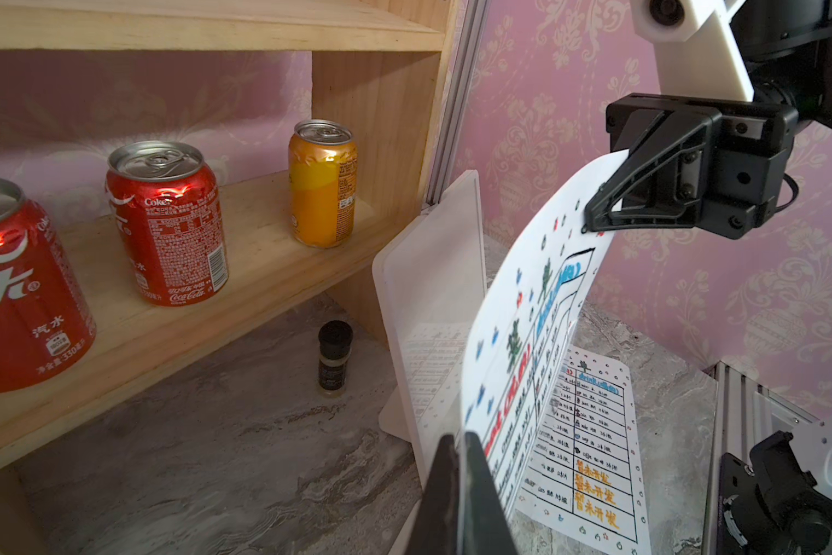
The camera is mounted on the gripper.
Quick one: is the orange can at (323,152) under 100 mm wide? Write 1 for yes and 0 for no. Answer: 1
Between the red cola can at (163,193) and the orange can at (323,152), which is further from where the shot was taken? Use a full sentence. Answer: Of the orange can at (323,152) and the red cola can at (163,193), the more distant from the viewpoint is the orange can.
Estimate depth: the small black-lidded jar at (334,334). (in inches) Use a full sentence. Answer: Relative to the camera, the small black-lidded jar at (334,334) sits at a depth of 17.9 in.
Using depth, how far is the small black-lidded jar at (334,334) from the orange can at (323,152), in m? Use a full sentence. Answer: The orange can at (323,152) lies at a distance from the small black-lidded jar at (334,334) of about 0.220 m.
